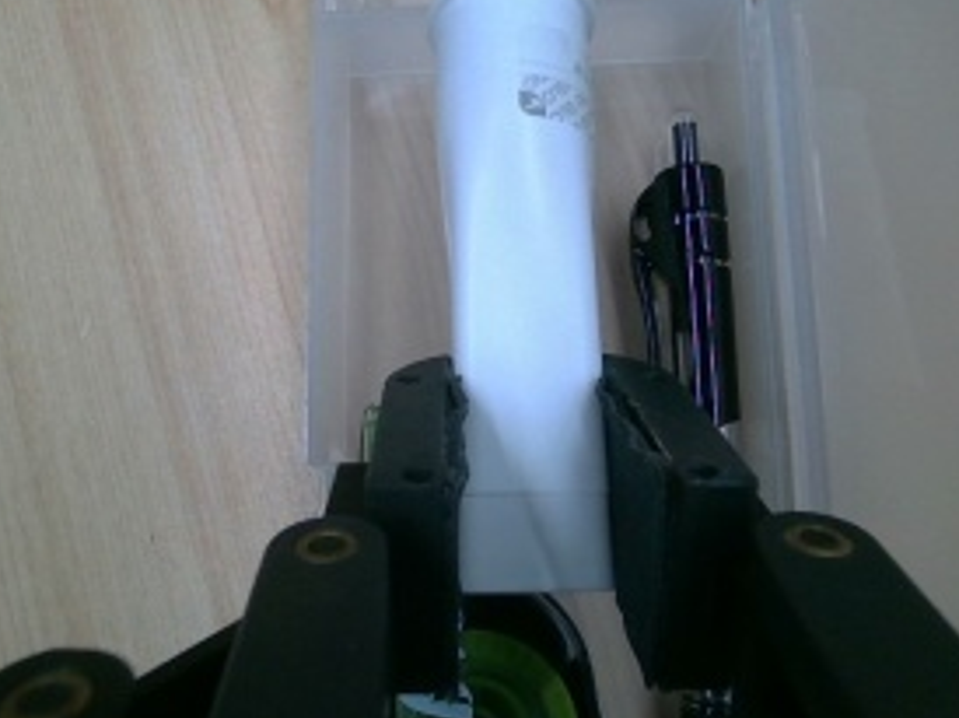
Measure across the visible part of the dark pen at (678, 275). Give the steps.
Physical size ≈ 1.5 cm
Opposite edges: (636, 279), (730, 272)
Apparent size = √((730 - 636)² + (279 - 272)²) = 94 px
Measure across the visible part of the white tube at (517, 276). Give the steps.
Physical size ≈ 1.7 cm
Opposite edges: (451, 279), (595, 273)
Apparent size = √((595 - 451)² + (279 - 273)²) = 144 px
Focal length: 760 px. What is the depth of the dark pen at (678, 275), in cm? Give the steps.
Distance = focal length × physical size / apparent size = 760 × 1.5 / 94 = 12.1 cm
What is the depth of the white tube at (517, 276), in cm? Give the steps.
Distance = focal length × physical size / apparent size = 760 × 1.7 / 144 = 9.0 cm
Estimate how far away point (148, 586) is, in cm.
13.4
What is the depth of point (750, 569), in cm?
6.8
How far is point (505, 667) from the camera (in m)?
0.11
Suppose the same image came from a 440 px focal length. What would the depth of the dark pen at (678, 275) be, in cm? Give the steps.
Distance = focal length × physical size / apparent size = 440 × 1.5 / 94 = 7.0 cm
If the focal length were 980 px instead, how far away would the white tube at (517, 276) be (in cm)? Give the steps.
Distance = focal length × physical size / apparent size = 980 × 1.7 / 144 = 11.6 cm
